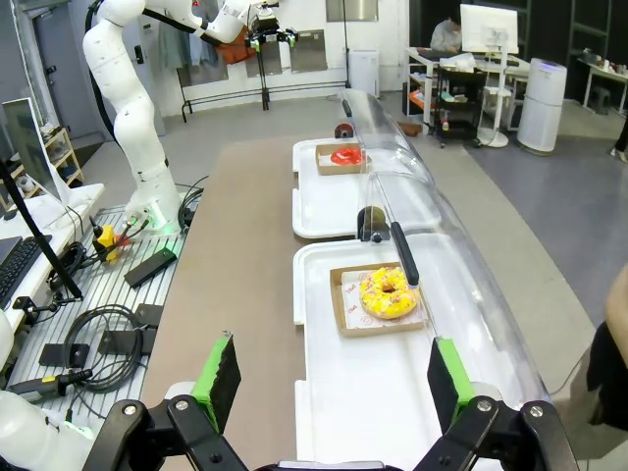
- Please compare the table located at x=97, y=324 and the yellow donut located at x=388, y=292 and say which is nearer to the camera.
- the yellow donut
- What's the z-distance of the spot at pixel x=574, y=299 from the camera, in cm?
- Close to 152.4cm.
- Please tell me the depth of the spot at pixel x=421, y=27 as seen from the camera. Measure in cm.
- Close to 357.5cm.
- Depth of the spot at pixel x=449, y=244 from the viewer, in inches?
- Depth: 15.9in.
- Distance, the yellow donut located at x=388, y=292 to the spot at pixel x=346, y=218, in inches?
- Looks like 9.3in.
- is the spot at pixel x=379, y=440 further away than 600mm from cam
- No.
